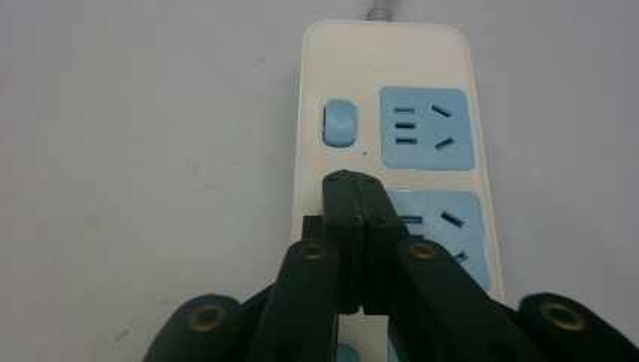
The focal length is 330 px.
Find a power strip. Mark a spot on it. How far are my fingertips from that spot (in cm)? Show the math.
Where the fingertips would meet: at (344, 199), depth ≈ 11.2 cm
Power strip: at (389, 127), depth ≈ 12.2 cm
Forward = object depth - fingertip depth = 12.2 - 11.2 = 1.0 cm
Right of the fingertips ≈ 1.8 cm
Down from the fingertips ≈ -2.6 cm
Straight-line distance = sqrt(forward^2 + right^2 + down^2) = sqrt(1.0^2 + 1.8^2 + (-2.6)^2) = 3.3 cm
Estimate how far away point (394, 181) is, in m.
0.116
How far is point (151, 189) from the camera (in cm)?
14.3
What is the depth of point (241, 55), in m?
0.166
